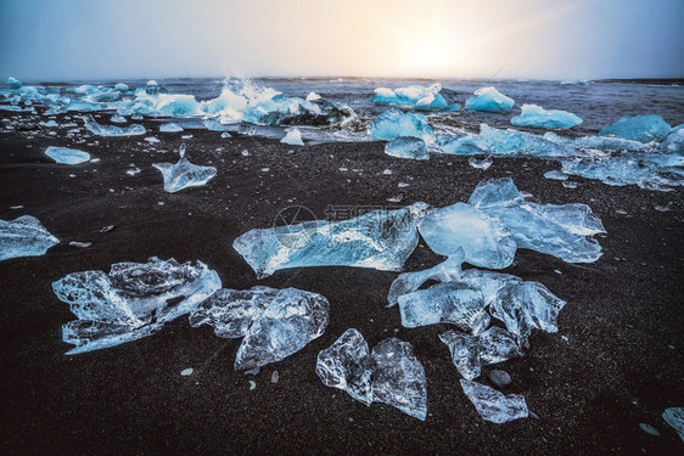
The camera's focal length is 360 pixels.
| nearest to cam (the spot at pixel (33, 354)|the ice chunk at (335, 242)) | The spot at pixel (33, 354). |
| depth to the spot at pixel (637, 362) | 4.1 feet. |
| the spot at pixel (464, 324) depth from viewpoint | 4.5 feet. |
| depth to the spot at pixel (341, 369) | 3.9 feet. |
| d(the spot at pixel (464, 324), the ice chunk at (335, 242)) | 2.2 feet. |
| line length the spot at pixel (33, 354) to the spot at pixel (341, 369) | 3.5 feet. |
